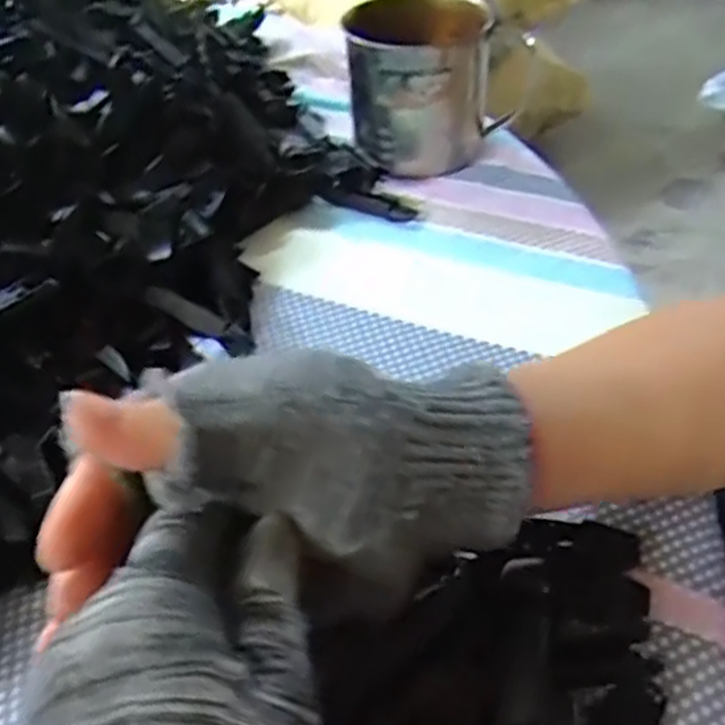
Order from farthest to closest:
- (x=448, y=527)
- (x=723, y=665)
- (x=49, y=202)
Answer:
(x=49, y=202)
(x=723, y=665)
(x=448, y=527)

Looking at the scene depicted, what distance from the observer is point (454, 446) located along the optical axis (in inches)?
9.38

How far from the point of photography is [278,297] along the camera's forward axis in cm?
45.3

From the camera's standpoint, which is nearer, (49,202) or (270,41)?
(49,202)

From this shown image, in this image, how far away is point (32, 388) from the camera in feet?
1.165

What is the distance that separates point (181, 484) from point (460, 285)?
1.010 ft

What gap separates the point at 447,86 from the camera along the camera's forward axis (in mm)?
498

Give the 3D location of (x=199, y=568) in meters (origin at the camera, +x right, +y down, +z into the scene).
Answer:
(-0.041, 0.052, 0.204)

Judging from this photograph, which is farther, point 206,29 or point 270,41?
point 270,41

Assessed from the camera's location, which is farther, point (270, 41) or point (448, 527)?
point (270, 41)

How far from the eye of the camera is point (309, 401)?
0.215m

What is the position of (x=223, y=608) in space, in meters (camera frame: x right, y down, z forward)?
(-0.034, 0.061, 0.200)

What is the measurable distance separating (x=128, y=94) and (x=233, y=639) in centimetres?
37.1

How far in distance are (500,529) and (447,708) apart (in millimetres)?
56

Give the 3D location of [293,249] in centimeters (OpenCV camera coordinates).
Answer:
(-4.2, -6.8, 49.4)

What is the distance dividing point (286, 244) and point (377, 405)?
0.933ft

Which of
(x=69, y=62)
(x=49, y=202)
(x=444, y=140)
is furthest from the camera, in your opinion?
(x=444, y=140)

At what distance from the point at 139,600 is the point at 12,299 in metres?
0.226

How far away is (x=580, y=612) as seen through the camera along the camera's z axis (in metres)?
0.303

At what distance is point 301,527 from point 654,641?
0.153 metres

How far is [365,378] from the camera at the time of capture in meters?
0.232

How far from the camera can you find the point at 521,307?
0.479 meters

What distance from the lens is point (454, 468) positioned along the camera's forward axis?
9.38 inches
